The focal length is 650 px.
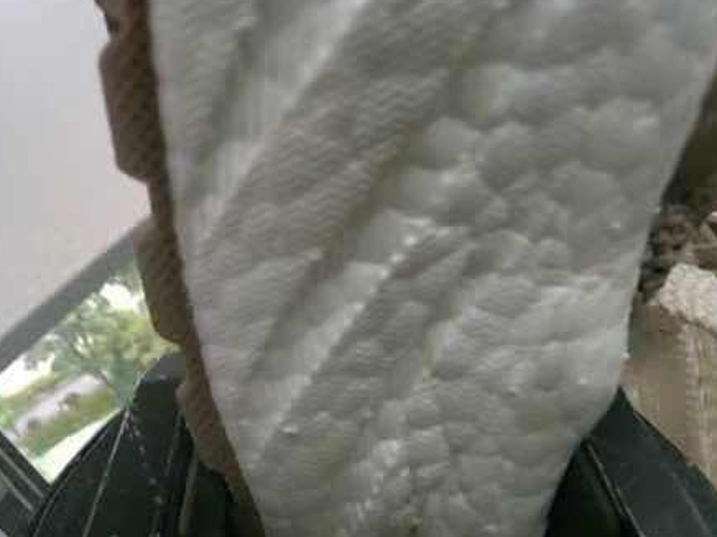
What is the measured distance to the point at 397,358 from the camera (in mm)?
59

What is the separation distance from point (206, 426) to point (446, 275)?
0.087 feet

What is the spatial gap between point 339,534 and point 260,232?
1.22 inches

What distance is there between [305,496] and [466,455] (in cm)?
1.6

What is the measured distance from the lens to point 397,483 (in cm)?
6.2

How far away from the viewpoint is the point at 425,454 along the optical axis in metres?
0.062

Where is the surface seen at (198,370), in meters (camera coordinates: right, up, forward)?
(-0.015, -0.009, 0.059)

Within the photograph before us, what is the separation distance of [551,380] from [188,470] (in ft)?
0.115

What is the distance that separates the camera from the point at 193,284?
0.183ft

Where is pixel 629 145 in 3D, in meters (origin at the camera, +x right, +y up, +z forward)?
(0.022, 0.010, 0.057)

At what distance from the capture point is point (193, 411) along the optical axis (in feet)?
0.201

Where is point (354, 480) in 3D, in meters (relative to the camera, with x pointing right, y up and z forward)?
(0.000, -0.020, 0.061)

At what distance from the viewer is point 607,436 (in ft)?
0.222

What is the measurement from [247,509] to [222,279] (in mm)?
24

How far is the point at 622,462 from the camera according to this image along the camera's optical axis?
0.065 m

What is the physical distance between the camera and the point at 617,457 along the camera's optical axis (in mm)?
65

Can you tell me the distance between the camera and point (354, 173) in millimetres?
55

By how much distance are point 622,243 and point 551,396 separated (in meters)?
0.015
